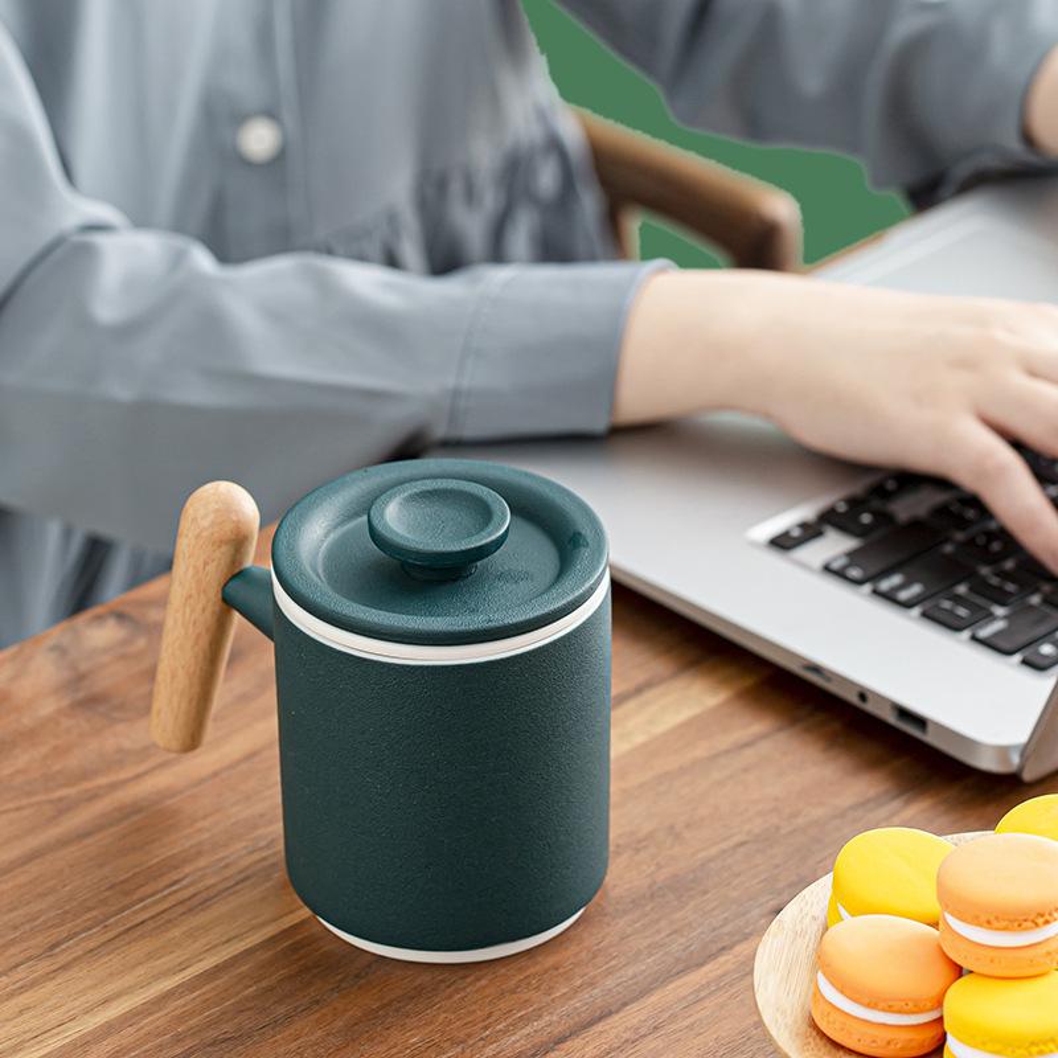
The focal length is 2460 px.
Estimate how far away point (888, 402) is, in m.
0.851
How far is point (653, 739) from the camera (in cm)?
76.0
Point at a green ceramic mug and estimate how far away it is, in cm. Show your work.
Position in the image: (418, 697)
Edge pixels: (331, 483), (525, 947)
Span in the image = √((525 − 331)² + (947 − 483)²) = 503 px
True span ≈ 13.0 cm
Distance from the camera = focal length × true span ÷ span in the image = 2460 × 13.0 ÷ 503 = 63.6 cm
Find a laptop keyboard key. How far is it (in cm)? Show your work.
Position in the image: (885, 552)
Edge pixels: (828, 571), (938, 529)
Span in the image = √((938 − 828)² + (571 − 529)²) = 118 px
True span ≈ 3.9 cm
Distance from the camera = focal length × true span ÷ span in the image = 2460 × 3.9 ÷ 118 = 81.3 cm
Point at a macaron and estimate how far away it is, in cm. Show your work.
Position in the image: (888, 876)
Edge pixels: (831, 894), (954, 847)
Span in the image = √((954 − 831)² + (894 − 847)²) = 132 px
True span ≈ 3.2 cm
Distance from the camera = focal length × true span ÷ span in the image = 2460 × 3.2 ÷ 132 = 59.6 cm
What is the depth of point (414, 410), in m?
0.899
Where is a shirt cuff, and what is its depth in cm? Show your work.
Position in the image: (544, 351)
Edge pixels: (462, 441), (655, 261)
Span in the image = √((655 − 462)² + (441 − 261)²) = 264 px
True span ≈ 9.7 cm
Distance from the camera = focal length × true span ÷ span in the image = 2460 × 9.7 ÷ 264 = 90.4 cm
